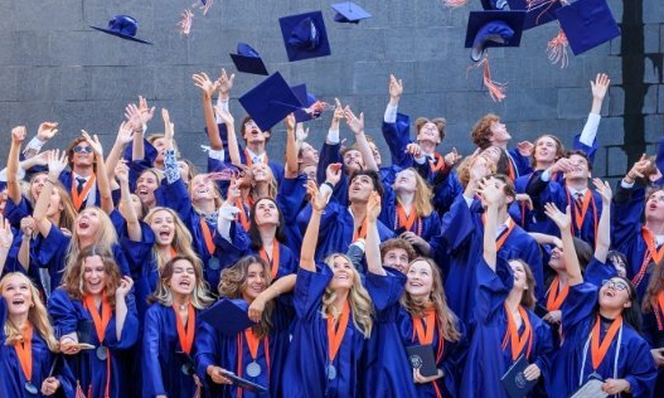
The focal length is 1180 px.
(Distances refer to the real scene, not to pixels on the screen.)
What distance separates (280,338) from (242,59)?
9.29 ft

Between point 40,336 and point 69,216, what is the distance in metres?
1.30

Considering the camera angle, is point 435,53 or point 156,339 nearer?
point 156,339

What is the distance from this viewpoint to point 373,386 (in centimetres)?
543

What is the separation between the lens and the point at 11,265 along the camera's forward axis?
599 cm

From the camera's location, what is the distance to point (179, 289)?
5.50 metres

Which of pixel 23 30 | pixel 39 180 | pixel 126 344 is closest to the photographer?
pixel 126 344

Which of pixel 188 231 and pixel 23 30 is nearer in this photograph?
pixel 188 231

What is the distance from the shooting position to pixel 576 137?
10.7 metres

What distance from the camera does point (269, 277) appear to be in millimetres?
5578

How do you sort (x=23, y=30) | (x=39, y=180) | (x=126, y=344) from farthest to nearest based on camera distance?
(x=23, y=30) > (x=39, y=180) > (x=126, y=344)

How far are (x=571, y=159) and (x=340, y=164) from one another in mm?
1355

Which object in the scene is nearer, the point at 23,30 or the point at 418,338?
the point at 418,338

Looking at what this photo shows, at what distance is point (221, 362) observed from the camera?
5.45 m

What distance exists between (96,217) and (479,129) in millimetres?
3111

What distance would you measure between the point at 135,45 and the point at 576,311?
16.3 feet

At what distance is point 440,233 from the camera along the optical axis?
651 centimetres

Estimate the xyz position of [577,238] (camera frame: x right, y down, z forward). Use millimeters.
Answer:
(1331, 216, 6480)

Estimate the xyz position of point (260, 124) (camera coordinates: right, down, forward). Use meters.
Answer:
(-0.44, -0.45, 7.15)

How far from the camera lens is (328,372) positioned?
17.7ft

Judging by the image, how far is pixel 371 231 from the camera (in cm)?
543

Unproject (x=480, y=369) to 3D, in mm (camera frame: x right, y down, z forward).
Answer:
(680, 784, 5444)

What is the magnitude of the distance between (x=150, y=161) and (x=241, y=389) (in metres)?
2.58
